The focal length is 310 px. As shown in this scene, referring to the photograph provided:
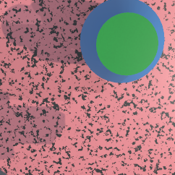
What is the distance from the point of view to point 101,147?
0.29 m

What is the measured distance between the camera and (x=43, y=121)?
0.930 feet

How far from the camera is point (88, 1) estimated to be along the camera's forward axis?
26.2cm

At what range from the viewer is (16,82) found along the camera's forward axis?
0.28 meters

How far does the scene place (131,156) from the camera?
28.7cm

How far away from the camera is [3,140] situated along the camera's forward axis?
0.948 feet
